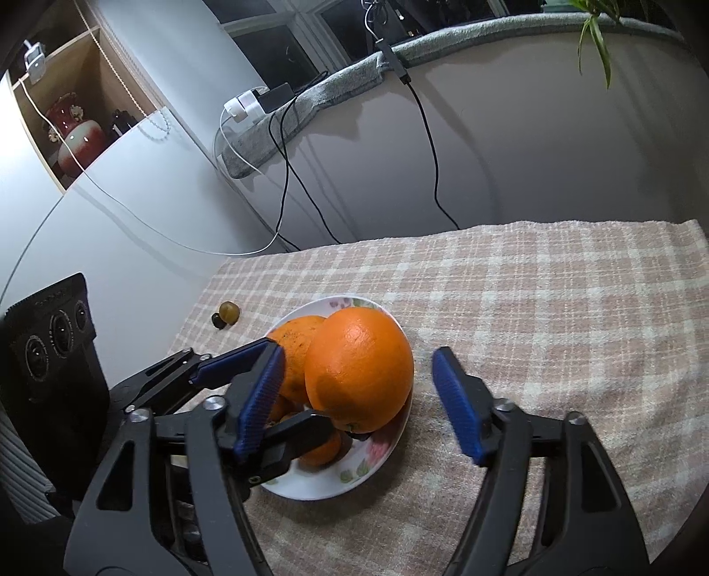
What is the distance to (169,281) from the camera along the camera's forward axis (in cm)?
48.7

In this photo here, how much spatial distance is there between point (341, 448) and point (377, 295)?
6.05 inches

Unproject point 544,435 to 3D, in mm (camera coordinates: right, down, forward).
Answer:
(59, 49, 59)

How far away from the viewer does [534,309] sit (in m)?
0.180

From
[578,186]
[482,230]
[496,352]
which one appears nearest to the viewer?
[496,352]

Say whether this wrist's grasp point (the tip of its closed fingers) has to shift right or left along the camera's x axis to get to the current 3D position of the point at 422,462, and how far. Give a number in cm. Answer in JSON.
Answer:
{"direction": "right", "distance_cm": 4.4}

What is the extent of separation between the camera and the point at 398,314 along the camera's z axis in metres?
0.250

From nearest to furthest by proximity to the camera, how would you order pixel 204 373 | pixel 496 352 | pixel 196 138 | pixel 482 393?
pixel 482 393
pixel 204 373
pixel 496 352
pixel 196 138

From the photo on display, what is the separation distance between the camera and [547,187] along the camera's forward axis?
31.9 cm

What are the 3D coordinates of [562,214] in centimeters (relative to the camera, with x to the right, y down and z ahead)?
(33.2, -10.6, 33.7)

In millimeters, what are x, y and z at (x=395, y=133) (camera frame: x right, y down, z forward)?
(59, -219, 364)

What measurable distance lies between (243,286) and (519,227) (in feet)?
1.394

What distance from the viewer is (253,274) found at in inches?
17.99

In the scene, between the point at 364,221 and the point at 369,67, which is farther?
the point at 364,221

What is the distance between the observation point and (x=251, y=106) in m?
0.409

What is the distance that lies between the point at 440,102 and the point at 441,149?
0.076 meters

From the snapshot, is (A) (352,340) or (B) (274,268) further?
(B) (274,268)

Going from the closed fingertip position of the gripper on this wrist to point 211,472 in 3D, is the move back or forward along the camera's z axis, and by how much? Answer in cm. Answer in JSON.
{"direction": "back", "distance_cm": 8.2}

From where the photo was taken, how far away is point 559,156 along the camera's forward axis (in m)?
0.273

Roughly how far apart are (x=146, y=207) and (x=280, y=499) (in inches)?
22.61

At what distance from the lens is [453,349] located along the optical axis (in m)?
0.198

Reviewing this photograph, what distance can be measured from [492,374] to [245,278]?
0.423 m

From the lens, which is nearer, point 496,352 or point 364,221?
point 496,352

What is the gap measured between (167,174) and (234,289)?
0.320 metres

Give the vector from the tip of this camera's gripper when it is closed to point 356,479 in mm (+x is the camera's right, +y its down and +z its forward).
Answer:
(-1, 87, 6)

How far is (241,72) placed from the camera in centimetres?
56.9

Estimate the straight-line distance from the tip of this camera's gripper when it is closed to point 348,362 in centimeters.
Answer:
0.7
